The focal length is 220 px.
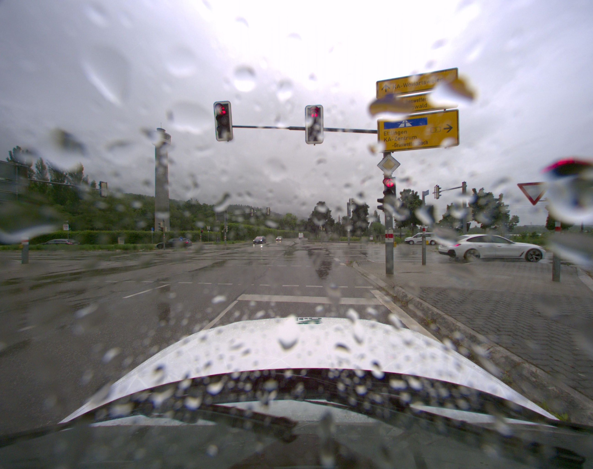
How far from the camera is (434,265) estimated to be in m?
10.1

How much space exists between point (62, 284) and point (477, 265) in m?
16.1

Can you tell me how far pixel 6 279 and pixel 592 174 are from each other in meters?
20.5

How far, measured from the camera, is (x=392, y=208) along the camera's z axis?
7.81 meters

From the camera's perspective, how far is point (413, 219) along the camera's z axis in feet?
25.9

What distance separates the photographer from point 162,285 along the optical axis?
673 cm

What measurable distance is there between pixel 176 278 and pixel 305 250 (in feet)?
44.7

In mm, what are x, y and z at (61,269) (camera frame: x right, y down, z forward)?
(-11916, 1793, 11058)

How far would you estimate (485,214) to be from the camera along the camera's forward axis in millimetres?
34850

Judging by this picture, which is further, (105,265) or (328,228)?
(328,228)

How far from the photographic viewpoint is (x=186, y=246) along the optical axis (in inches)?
1049

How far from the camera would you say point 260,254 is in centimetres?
1718

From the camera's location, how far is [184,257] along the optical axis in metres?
26.5

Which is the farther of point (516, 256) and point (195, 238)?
point (195, 238)

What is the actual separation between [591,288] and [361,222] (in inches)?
1585

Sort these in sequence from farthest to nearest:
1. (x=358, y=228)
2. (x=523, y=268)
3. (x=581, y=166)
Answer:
(x=358, y=228) > (x=523, y=268) > (x=581, y=166)

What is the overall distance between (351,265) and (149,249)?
26729 mm

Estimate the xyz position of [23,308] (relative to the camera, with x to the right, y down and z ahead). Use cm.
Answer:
(-1679, 447, 1343)

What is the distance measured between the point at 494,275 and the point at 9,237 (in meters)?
66.1

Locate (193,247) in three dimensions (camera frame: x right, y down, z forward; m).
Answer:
(-15.57, 2.08, 32.15)

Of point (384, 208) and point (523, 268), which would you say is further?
point (523, 268)

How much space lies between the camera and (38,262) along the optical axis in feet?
46.8

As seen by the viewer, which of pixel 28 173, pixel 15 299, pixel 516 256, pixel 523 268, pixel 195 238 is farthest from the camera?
pixel 195 238
